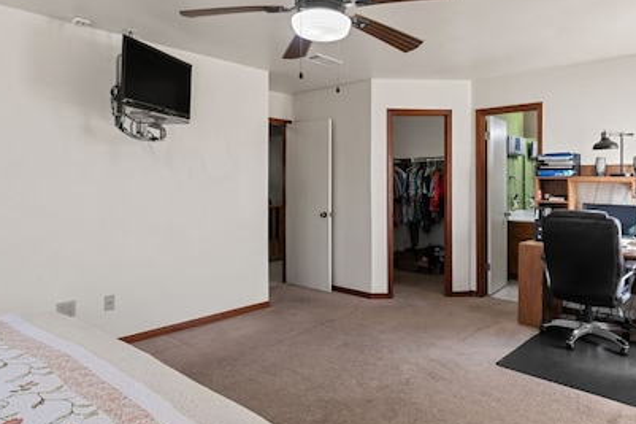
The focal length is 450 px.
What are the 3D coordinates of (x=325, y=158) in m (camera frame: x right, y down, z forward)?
(0.11, -0.62, 5.13)

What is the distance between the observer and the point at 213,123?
4178 millimetres

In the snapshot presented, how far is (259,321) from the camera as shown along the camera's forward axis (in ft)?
13.9

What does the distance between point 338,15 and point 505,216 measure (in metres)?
3.89

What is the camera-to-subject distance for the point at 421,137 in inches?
238

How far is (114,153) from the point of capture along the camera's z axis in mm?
3629

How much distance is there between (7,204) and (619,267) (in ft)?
13.5

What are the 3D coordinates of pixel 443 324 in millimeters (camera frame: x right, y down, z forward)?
(1114, 976, 3971)

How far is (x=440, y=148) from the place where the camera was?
5.90m

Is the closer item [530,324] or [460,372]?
[460,372]

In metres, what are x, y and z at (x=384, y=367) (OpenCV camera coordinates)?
(0.47, 1.04, 3.14)

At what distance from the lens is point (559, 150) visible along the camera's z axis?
13.5 feet

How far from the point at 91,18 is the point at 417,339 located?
3.35 m

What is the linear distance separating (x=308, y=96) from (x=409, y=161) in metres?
1.70

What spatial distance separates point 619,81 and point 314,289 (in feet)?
12.3

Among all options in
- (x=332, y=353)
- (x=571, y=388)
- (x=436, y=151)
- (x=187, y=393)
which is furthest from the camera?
(x=436, y=151)

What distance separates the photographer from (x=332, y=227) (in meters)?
5.21

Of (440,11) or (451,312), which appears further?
(451,312)

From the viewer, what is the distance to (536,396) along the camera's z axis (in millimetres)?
2636

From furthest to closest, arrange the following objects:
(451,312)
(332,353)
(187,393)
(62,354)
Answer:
(451,312)
(332,353)
(62,354)
(187,393)

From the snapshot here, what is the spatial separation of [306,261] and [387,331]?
1791 millimetres

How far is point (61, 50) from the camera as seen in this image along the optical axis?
3290 mm

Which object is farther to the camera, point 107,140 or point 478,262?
point 478,262
